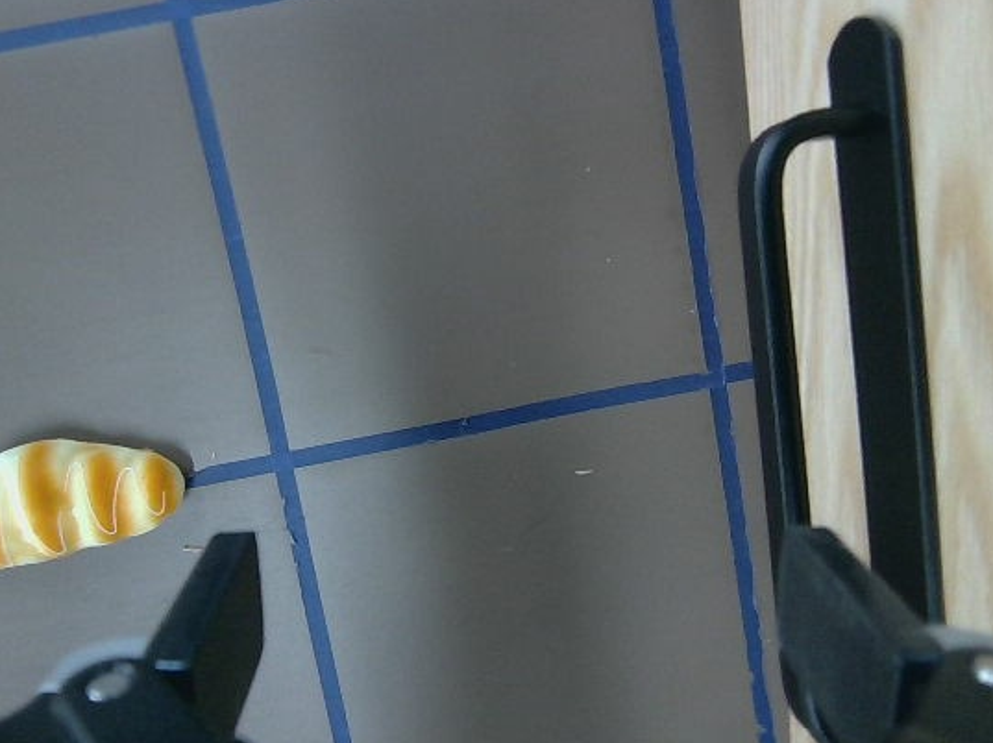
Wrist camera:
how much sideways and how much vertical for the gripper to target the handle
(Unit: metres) right 0.11, up 0.08
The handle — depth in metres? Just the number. 0.25
